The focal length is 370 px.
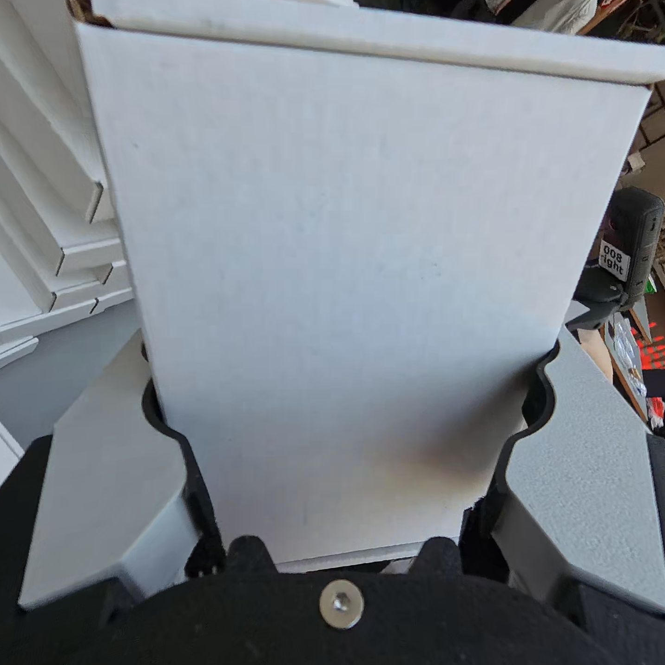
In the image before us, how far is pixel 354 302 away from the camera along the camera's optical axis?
0.09 m

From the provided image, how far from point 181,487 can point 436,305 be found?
0.07m

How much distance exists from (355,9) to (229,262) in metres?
0.05

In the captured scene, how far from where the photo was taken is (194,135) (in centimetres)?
6.6

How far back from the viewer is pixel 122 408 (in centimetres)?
9.1

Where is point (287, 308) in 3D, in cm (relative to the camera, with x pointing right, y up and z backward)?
(-1.0, 0.5, -8.4)

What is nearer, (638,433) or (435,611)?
(435,611)

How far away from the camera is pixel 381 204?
0.08 m

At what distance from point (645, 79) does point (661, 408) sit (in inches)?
214.22

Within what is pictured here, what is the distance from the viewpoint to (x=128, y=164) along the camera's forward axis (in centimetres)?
6.7

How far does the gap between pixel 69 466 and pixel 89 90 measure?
0.221ft

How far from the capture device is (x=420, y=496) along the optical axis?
123 mm

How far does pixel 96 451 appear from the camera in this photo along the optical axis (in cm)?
7.9

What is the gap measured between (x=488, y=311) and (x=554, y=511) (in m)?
0.05

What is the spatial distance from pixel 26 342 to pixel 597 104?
0.60m

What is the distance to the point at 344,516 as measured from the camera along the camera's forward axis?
0.402ft

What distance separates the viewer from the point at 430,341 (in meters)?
0.09

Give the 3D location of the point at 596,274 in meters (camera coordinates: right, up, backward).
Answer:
(0.266, 0.056, -0.361)

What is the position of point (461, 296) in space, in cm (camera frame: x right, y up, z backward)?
(3.1, 0.8, -8.8)
